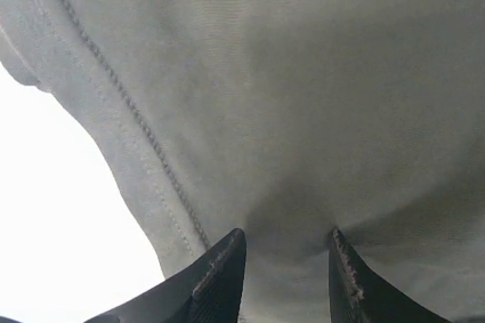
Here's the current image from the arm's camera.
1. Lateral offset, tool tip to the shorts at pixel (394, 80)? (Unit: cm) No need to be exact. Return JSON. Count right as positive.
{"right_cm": 3}
